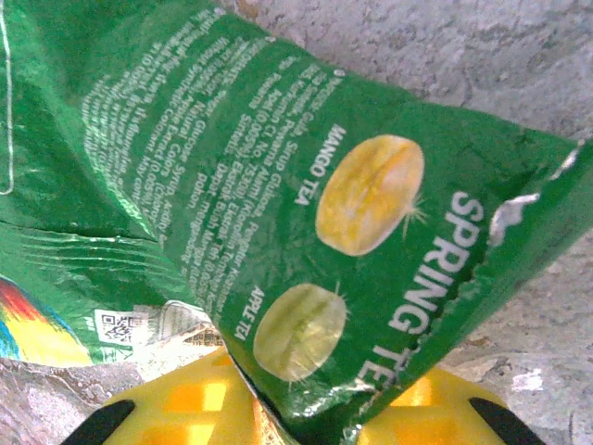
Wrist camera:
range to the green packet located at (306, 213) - 0.055 m
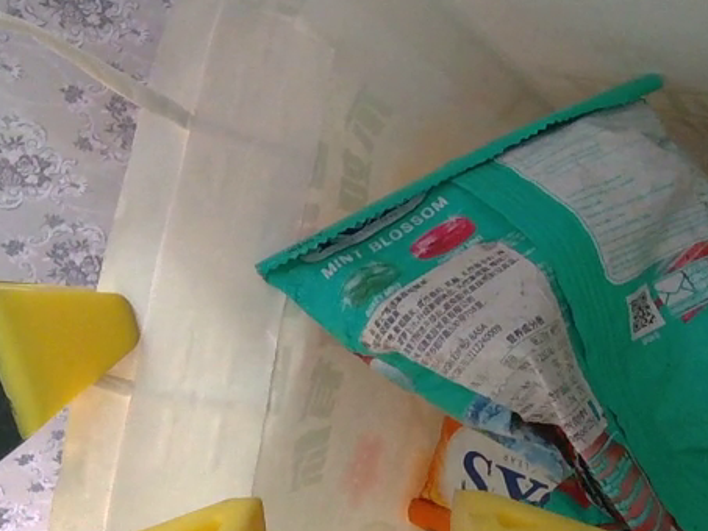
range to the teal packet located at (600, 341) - 0.151 m
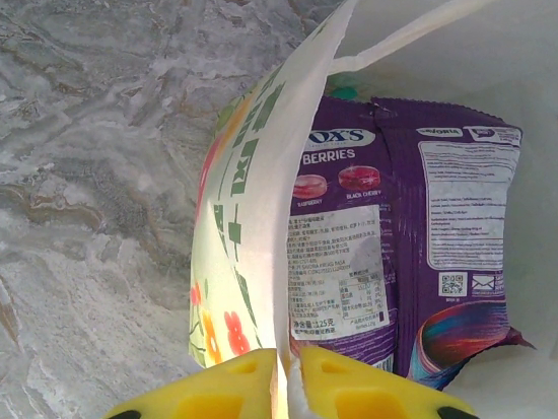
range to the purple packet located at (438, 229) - 0.179 m
